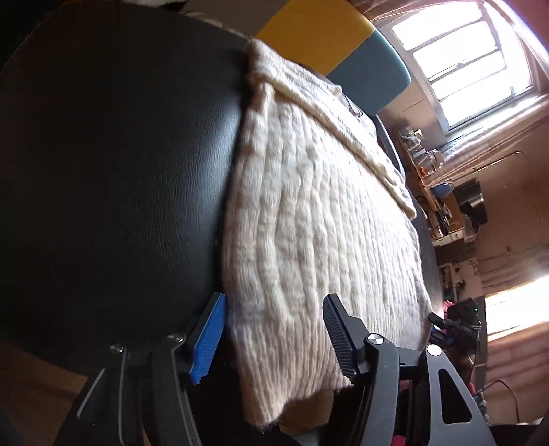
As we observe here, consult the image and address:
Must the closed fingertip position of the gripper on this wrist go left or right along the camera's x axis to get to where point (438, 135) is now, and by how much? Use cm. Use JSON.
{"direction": "right", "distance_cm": 136.0}

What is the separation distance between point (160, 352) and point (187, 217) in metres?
0.09

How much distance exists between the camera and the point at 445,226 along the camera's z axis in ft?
5.08

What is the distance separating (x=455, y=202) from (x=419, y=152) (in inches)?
45.16

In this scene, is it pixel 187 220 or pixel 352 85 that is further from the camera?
pixel 352 85

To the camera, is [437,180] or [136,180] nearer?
[136,180]

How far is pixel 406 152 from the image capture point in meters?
1.11

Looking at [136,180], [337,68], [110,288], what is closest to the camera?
[110,288]

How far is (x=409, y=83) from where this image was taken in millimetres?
734

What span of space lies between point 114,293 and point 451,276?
3.18 meters

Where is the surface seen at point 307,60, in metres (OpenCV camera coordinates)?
(0.144, -0.789, 0.684)

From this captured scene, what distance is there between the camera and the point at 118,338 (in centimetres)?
7.8

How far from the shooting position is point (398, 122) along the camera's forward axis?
1.18 meters

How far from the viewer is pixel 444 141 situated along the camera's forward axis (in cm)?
123.8

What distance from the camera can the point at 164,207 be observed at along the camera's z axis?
0.12 meters

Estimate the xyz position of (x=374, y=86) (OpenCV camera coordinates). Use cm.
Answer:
(50.4, -76.7, 77.4)

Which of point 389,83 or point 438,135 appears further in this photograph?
point 438,135

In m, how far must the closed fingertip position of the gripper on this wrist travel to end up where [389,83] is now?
1.19

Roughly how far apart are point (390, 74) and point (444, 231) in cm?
157.6

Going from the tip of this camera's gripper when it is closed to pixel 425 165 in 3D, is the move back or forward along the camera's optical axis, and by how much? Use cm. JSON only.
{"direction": "forward", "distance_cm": 104.3}

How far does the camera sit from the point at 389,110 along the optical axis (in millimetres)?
1107

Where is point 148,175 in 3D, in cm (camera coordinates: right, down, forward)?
(-8.3, -4.1, 11.7)

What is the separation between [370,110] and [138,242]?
1.20m

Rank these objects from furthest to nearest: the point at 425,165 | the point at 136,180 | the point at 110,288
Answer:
the point at 425,165 > the point at 136,180 > the point at 110,288

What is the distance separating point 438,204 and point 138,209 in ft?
7.01

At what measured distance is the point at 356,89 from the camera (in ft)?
2.61

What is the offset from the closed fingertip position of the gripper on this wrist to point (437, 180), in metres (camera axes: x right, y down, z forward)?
(1.377, -0.525, 1.214)
